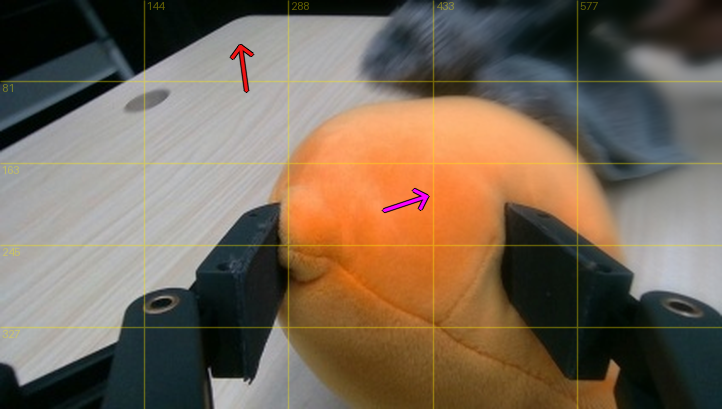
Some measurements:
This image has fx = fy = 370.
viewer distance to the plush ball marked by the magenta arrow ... 8.4 centimetres.
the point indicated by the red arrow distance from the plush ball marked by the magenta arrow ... 48.3 centimetres.
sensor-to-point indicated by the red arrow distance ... 48.5 centimetres.
